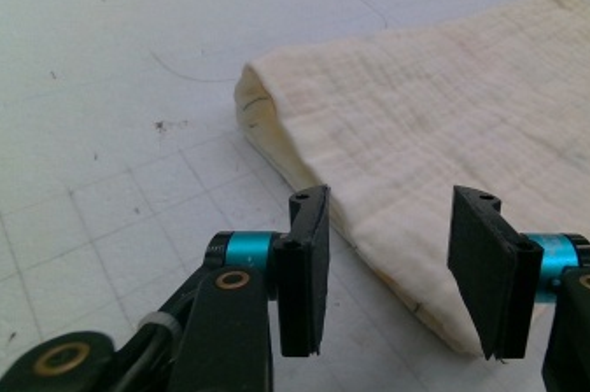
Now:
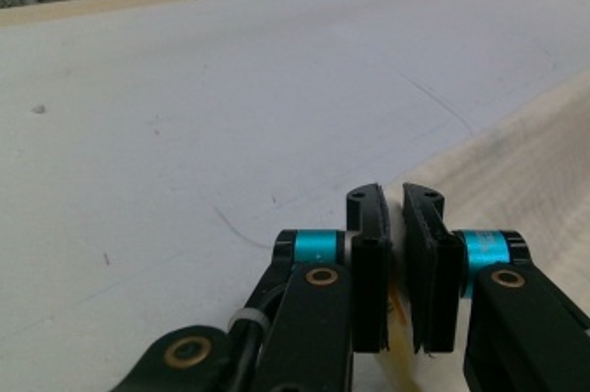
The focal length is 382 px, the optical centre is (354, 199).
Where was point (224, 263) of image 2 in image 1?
[154, 85]
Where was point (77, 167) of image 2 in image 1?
[30, 15]
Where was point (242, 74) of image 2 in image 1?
out of view
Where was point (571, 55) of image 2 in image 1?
out of view
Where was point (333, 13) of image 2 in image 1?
out of view
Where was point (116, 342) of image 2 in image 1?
[59, 123]
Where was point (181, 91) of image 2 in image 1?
out of view
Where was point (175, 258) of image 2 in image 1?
[113, 79]
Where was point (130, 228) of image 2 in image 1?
[76, 58]
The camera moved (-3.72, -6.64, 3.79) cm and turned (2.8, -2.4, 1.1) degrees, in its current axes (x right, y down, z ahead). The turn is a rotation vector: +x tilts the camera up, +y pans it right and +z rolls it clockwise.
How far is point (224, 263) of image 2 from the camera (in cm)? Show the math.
Same point in image 1: (154, 85)
Lens distortion: small
Corrected for the turn = (154, 85) rotated by (-2.8, 2.4, -1.1) degrees = (174, 111)
Parallax in y = 111 − 263 = -152 px
Pixels from centre = 111 − 199 = -88 px
Depth = (focal length × move down − pixels from centre × move ahead) / parallax = (382 × (-6.64) − (-88) × 3.79) / (-152) = (-2536.48 − (-333.52)) / (-152) = -2202.96 / (-152) = 14.5 cm
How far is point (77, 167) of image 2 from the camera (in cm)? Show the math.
Same point in image 1: (30, 15)
Lens distortion: small
Corrected for the turn = (30, 15) rotated by (-2.8, 2.4, -1.1) degrees = (60, 49)
Parallax in y = 49 − 167 = -118 px
Pixels from centre = 49 − 199 = -150 px
Depth = (focal length × move down − pixels from centre × move ahead) / parallax = (382 × (-6.64) − (-150) × 3.79) / (-118) = (-2536.48 − (-568.5)) / (-118) = -1967.98 / (-118) = 16.7 cm
